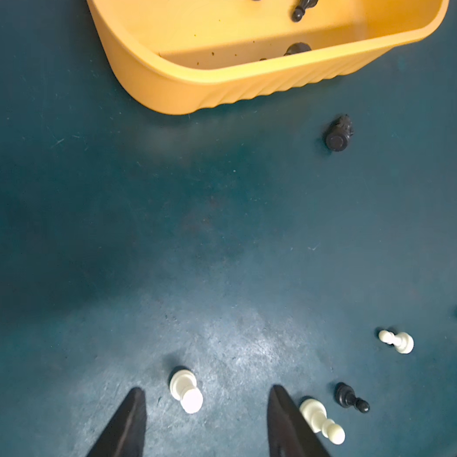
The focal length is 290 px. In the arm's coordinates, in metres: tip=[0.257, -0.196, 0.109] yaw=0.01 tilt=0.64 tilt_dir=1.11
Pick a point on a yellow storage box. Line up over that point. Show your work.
Yellow storage box: pixel (196, 44)
Going straight down, the gripper lands at: (157, 343)
Error right in the image ~ 0.024 m
Error up in the image ~ 0.190 m
Image right, in the arm's axes = (cos(yaw), sin(yaw)) = (cos(0.01), sin(0.01)) = (1.000, 0.010)
Image up, in the arm's axes = (-sin(yaw), cos(yaw)) = (-0.010, 1.000)
Move = error right * image right + error up * image up = 0.024 * (1.000, 0.010) + 0.190 * (-0.010, 1.000) = (0.022, 0.190) m
Goal = tip + move = (0.257, -0.196) + (0.022, 0.190) = (0.279, -0.006) m
Distance to move = sqrt(0.022**2 + 0.190**2) = 0.191 m
Lined up to begin with (within 0.02 m)? 0.191 >= 0.02, so no
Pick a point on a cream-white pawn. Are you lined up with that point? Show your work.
Cream-white pawn: pixel (336, 431)
Going straight down, the gripper lands at: (157, 343)
Error right in the image ~ 0.112 m
Error up in the image ~ -0.055 m
Image right, in the arm's axes = (cos(yaw), sin(yaw)) = (cos(0.01), sin(0.01)) = (1.000, 0.010)
Image up, in the arm's axes = (-sin(yaw), cos(yaw)) = (-0.010, 1.000)
Move = error right * image right + error up * image up = 0.112 * (1.000, 0.010) + (-0.055) * (-0.010, 1.000) = (0.113, -0.054) m
Goal = tip + move = (0.257, -0.196) + (0.113, -0.054) = (0.370, -0.250) m
Distance to move = sqrt(0.113**2 + (-0.054)**2) = 0.125 m
Lined up (within 0.02 m)? 0.125 >= 0.02, so no
